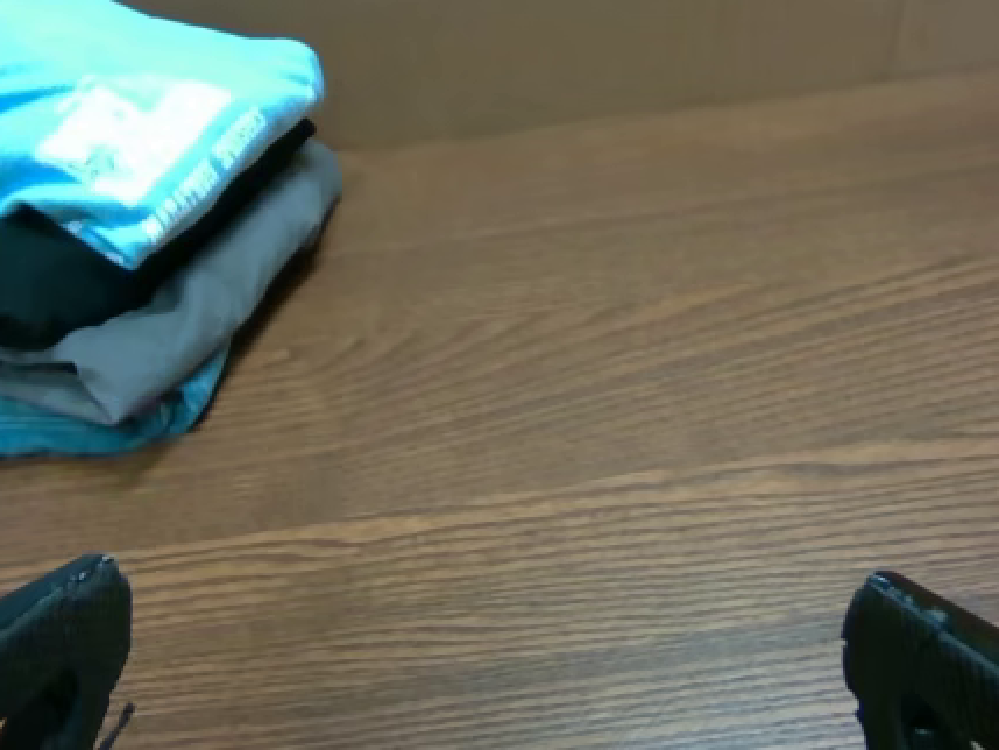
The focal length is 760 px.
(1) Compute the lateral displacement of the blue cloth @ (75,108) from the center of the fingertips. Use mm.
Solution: 188 millimetres to the left
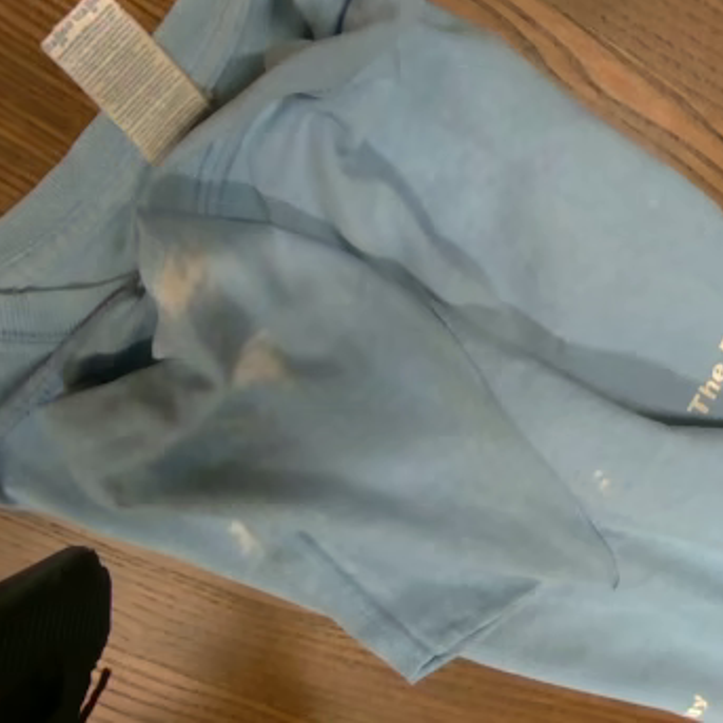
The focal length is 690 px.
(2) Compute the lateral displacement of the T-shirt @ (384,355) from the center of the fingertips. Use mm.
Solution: 18 millimetres to the left
